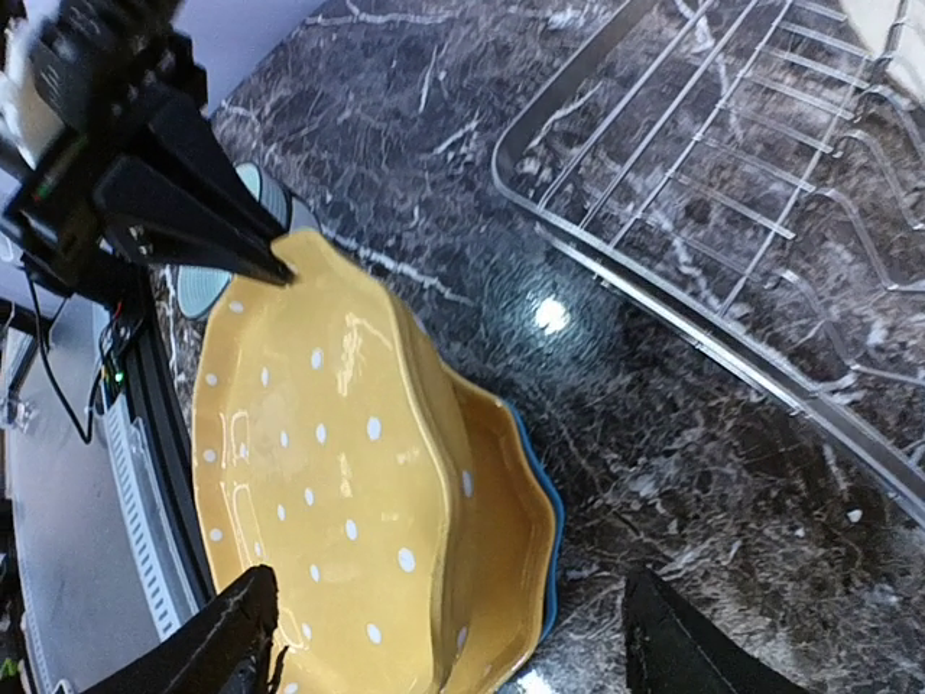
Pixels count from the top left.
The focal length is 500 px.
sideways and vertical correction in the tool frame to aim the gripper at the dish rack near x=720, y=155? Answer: 15.4 cm right and 8.4 cm up.
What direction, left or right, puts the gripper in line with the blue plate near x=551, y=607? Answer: Right.
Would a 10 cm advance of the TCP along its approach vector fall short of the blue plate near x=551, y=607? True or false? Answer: False.
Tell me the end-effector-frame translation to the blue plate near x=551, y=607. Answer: 4.2 cm right, 8.9 cm down and 5.8 cm forward.
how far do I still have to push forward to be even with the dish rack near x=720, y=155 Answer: 20.3 cm.
